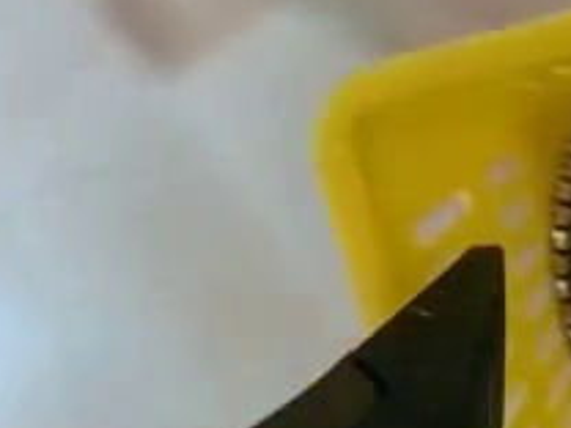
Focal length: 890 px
| depth order the spot at pixel (x=558, y=234) vs the spot at pixel (x=50, y=113) - farther | the spot at pixel (x=50, y=113) |
| depth order the spot at pixel (x=105, y=308) vs the spot at pixel (x=547, y=174) - farther | the spot at pixel (x=105, y=308) |
| depth order the spot at pixel (x=385, y=37) vs the spot at pixel (x=94, y=198) - farther | the spot at pixel (x=94, y=198) |
| the spot at pixel (x=245, y=182) z-depth | 17 cm |
| Distance (the spot at pixel (x=558, y=234), the spot at pixel (x=94, y=198)) | 9 cm |
